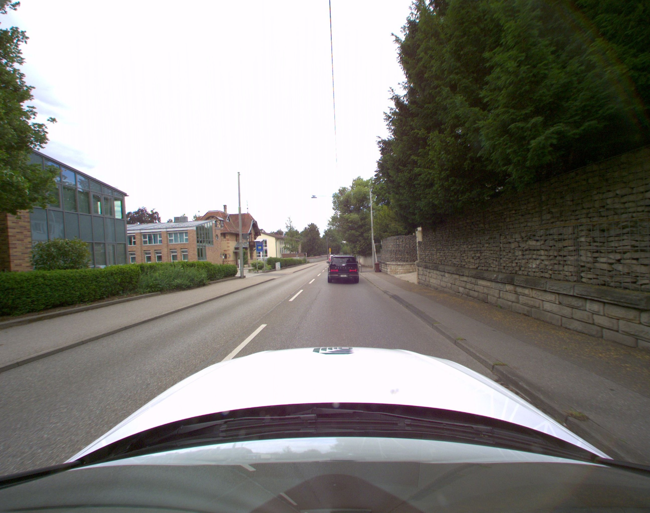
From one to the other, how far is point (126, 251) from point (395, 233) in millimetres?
19732

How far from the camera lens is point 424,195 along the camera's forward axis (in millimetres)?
7053

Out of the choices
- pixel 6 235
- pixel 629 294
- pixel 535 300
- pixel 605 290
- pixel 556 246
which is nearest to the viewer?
pixel 629 294

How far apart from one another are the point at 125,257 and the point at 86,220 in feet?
10.3

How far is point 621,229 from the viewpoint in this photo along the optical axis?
3566 millimetres

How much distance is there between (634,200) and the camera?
3.55m

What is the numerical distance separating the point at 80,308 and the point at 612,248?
13.1 m

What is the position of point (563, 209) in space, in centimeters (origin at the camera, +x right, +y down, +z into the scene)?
(452, -87, 471)

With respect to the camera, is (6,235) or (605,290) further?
(6,235)

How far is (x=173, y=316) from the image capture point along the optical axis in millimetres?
7320

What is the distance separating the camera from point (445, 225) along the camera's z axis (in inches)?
383

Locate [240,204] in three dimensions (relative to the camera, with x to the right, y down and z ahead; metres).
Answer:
(-7.59, -4.25, 20.67)

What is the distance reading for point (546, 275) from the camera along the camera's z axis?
15.9 ft

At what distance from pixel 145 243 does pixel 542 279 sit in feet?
133

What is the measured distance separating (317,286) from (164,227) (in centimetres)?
3043

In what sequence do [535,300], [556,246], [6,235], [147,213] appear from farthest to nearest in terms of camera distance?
[147,213] > [6,235] > [535,300] > [556,246]

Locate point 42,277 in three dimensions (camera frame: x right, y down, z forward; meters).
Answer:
(-8.60, 0.67, 7.27)

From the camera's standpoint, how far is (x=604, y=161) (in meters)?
3.94

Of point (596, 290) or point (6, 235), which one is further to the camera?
point (6, 235)

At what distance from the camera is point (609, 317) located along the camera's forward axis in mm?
3626

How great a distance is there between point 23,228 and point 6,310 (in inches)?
281

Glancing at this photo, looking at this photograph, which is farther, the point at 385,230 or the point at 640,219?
the point at 385,230

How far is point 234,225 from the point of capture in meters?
47.6
